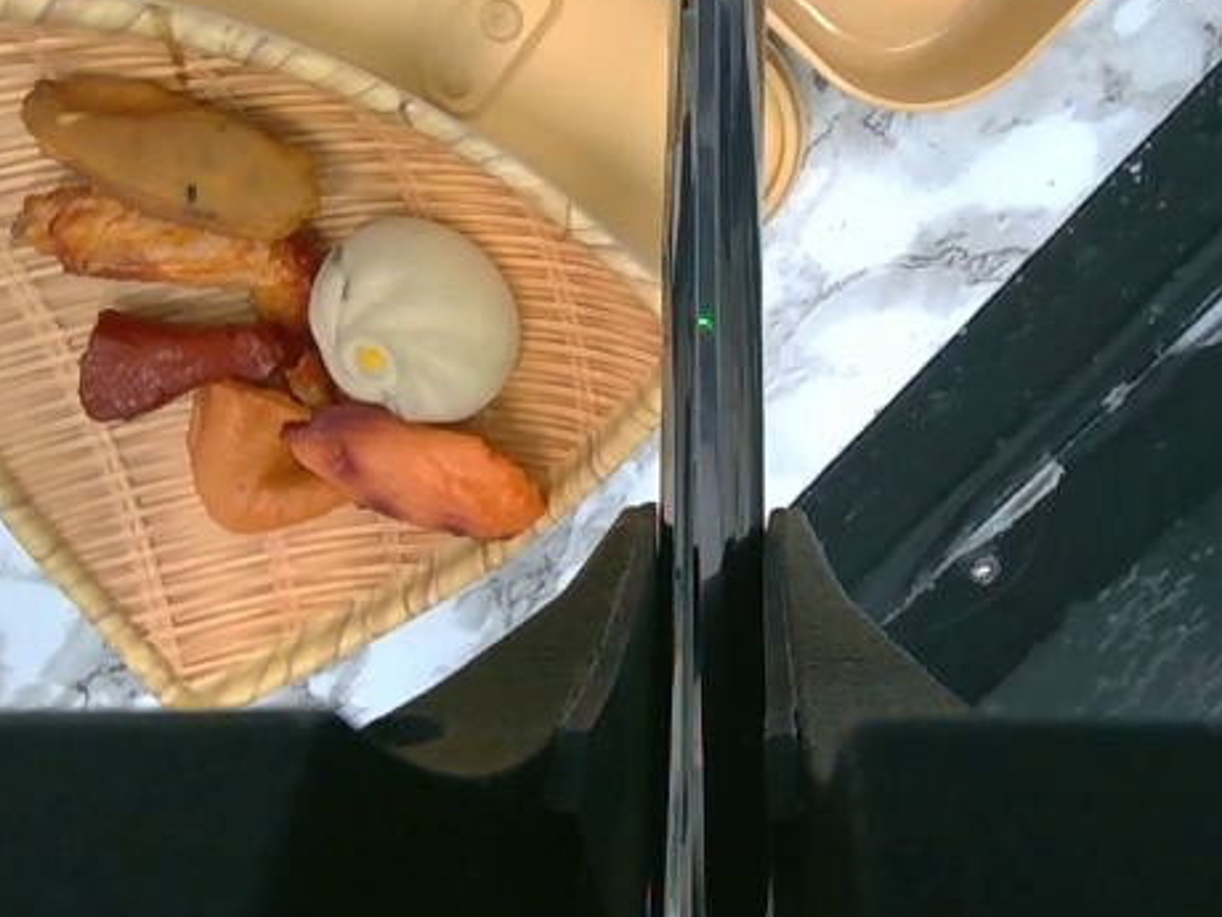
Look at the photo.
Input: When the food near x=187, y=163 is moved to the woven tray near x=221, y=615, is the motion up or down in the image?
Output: down
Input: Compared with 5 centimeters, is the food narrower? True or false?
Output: true
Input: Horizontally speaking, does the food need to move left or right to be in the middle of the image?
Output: right
